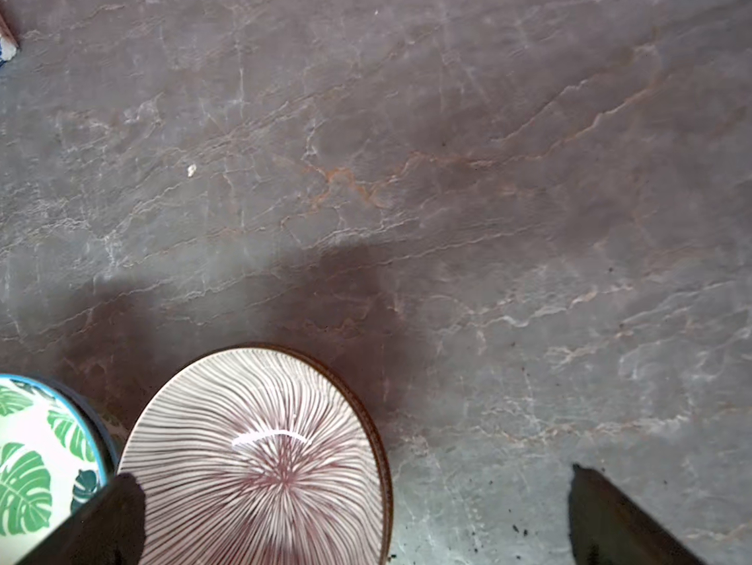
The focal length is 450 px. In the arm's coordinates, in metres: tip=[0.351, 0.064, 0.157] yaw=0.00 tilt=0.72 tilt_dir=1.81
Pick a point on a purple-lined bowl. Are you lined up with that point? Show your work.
Purple-lined bowl: at (256, 510)
Spot straight below the gripper: (406, 418)
Error right in the image: about -0.063 m
Error up in the image: about -0.033 m
Image right, in the arm's axes = (cos(yaw), sin(yaw)) = (cos(0.00), sin(0.00)) = (1.000, 0.000)
Image up, in the arm's axes = (-sin(yaw), cos(yaw)) = (0.000, 1.000)
Move = error right * image right + error up * image up = -0.063 * (1.000, 0.000) + (-0.033) * (0.000, 1.000) = (-0.063, -0.033) m
Goal = tip + move = (0.351, 0.064) + (-0.063, -0.033) = (0.288, 0.031) m
Length of the move = sqrt((-0.063)^2 + (-0.033)^2) = 0.071 m
Lined up (within 0.02 m)? 0.071 >= 0.02, so no
